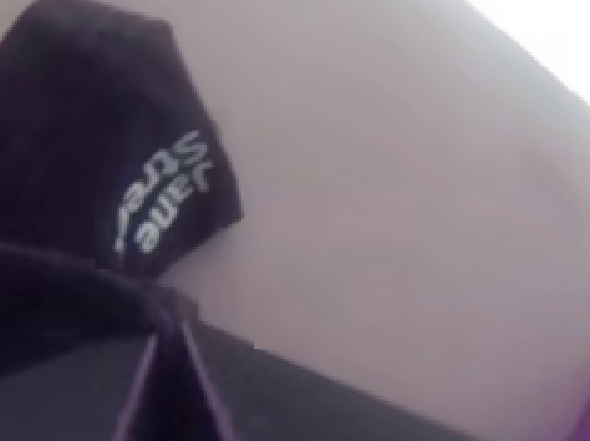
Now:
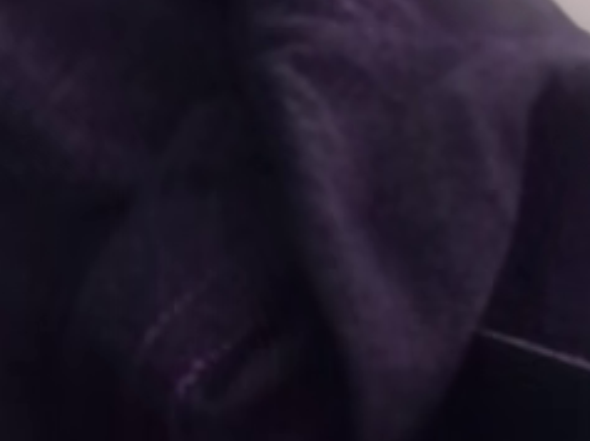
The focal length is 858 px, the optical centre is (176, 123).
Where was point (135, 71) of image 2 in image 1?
out of view
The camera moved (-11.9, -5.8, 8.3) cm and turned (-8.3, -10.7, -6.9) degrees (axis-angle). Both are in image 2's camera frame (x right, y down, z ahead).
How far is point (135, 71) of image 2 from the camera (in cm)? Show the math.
Same point in image 1: out of view, so can't triangulate
Depth by eye ≈ 11.0 cm
